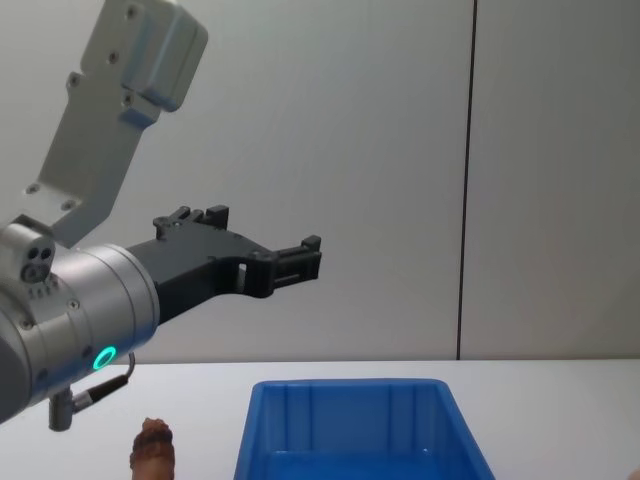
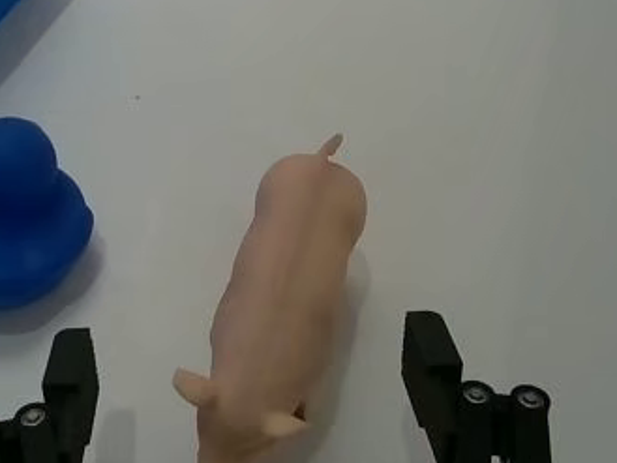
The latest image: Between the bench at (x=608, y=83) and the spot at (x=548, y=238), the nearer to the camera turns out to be the spot at (x=548, y=238).
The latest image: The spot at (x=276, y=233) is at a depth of 181 mm.
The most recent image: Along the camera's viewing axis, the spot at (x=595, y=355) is 235 mm out.
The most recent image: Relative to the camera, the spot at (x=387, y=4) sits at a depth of 323 mm.
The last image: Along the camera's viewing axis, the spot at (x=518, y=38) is 320 mm out.
